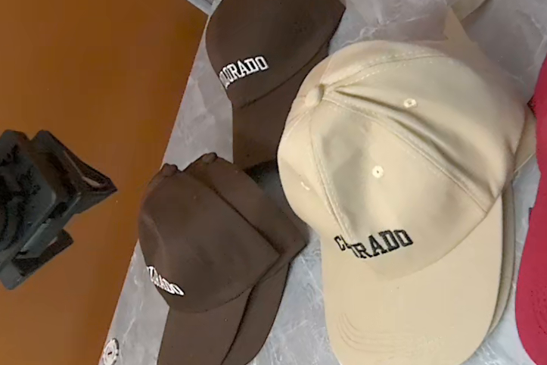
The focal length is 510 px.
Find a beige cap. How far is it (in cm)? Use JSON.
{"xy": [407, 142], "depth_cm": 36.0}
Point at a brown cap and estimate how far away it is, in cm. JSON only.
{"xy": [220, 241], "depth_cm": 48.9}
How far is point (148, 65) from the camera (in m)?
0.797
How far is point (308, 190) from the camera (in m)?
0.405
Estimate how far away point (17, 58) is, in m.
0.678
